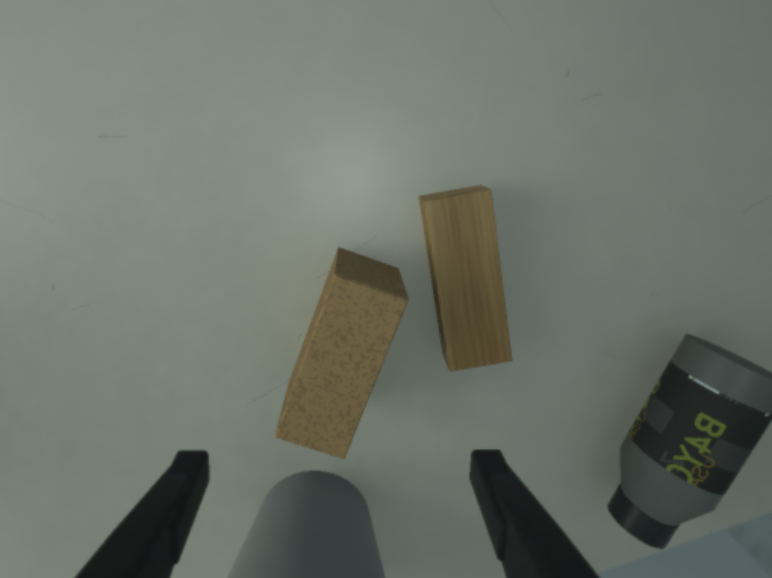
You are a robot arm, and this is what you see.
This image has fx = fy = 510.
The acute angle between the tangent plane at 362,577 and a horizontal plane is 82°.
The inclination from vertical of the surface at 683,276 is 90°.
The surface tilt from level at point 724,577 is 90°.
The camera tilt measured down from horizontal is 73°.
